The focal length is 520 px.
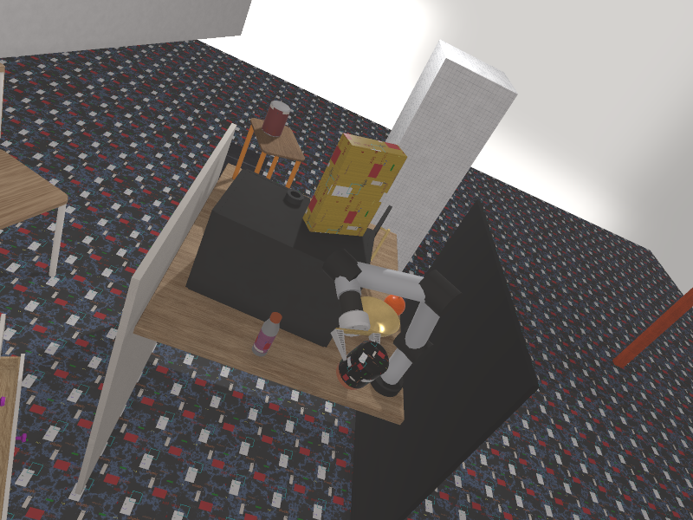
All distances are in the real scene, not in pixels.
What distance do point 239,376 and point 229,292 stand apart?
1.08 metres

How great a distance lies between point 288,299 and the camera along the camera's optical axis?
1.50 metres

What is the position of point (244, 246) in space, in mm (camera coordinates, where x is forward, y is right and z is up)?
(1414, -275, 36)

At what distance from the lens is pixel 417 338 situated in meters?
1.38

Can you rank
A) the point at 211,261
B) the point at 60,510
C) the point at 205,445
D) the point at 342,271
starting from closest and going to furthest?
the point at 342,271
the point at 211,261
the point at 60,510
the point at 205,445

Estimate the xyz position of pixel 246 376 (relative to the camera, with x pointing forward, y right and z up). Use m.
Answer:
(2.496, -0.478, -0.556)

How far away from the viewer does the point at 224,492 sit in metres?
2.03

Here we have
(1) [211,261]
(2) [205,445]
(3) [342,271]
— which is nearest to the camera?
(3) [342,271]

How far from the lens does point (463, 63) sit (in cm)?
240.1

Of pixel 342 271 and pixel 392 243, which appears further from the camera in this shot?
pixel 392 243

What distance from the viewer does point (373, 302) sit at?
178.3 centimetres

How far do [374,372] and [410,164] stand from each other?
5.695 ft

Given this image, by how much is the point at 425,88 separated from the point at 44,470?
2221 millimetres

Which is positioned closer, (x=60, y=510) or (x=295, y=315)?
(x=295, y=315)

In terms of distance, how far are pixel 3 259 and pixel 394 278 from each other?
2059 mm

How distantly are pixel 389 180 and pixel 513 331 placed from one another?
22.91 inches

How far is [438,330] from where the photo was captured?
205.6 centimetres

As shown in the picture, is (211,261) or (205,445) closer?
(211,261)

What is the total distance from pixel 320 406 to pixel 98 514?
1.06 meters

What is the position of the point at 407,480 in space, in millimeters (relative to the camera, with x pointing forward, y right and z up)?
(1827, 214, -771)

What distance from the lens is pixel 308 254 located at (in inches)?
55.25

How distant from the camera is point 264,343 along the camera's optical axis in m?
1.42

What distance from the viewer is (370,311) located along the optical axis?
5.849ft
